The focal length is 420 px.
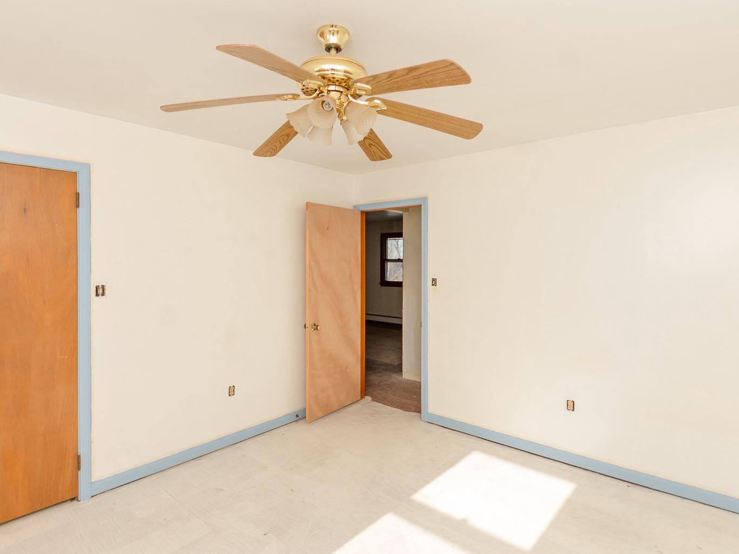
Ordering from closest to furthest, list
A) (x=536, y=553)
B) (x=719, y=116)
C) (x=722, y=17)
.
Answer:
(x=722, y=17), (x=536, y=553), (x=719, y=116)

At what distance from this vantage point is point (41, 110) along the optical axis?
2.29 meters

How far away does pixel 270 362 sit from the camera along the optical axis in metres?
3.74

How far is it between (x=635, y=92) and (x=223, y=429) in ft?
11.7

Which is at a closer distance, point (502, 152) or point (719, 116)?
point (719, 116)

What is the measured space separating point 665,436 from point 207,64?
3.58m

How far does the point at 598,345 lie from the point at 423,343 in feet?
4.71

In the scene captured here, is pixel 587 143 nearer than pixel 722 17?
No

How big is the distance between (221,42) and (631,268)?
295cm

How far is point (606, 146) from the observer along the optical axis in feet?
10.6

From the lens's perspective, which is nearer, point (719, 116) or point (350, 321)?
point (719, 116)

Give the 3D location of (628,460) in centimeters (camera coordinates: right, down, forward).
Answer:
(176, 128, 318)

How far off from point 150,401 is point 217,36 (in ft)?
7.80

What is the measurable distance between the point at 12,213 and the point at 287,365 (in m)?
2.44

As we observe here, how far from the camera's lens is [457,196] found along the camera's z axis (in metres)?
3.92

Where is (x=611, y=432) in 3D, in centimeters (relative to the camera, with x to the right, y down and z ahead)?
(168, 111, 323)

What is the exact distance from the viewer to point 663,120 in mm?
3037

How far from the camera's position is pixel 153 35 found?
1655 millimetres

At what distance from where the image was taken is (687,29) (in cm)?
187

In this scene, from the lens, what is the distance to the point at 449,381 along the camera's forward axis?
4.00 metres

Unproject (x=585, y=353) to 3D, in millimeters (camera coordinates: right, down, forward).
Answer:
(1554, 571, 3342)

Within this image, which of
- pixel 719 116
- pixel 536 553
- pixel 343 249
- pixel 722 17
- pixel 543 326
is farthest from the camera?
pixel 343 249

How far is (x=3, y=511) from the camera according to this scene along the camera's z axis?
7.06 ft
